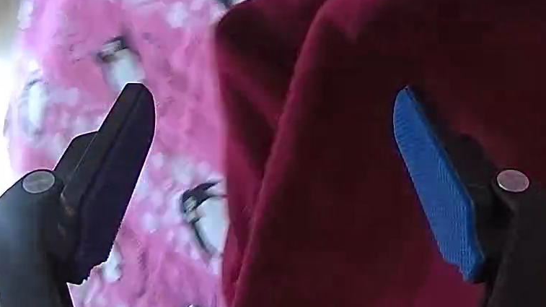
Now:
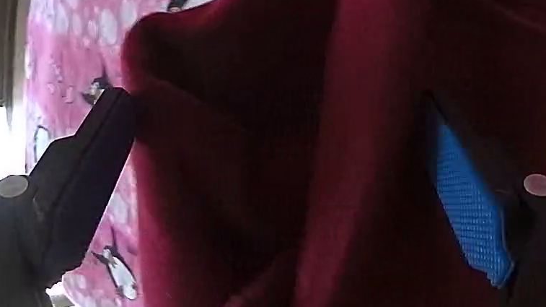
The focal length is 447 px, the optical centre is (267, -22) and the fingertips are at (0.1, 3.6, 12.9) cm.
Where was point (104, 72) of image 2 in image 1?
[125, 32]
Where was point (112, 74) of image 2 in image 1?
[134, 38]
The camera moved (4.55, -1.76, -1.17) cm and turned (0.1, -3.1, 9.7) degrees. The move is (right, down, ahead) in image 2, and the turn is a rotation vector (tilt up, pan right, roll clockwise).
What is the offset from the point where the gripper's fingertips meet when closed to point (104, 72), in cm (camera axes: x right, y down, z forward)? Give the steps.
In image 1: (125, 32)
Lens distortion: too large to triangulate
Depth by eye ≈ 29.7 cm
Right of the camera ≈ -11.5 cm
Down from the camera ≈ 6.7 cm
Offset = (right, down, depth) - fingertips = (-11.5, 6.7, 29.7) - (0.1, 3.6, 12.9) = (-11.6, 3.1, 16.8) cm
Would the fingertips close on that exact spot? no
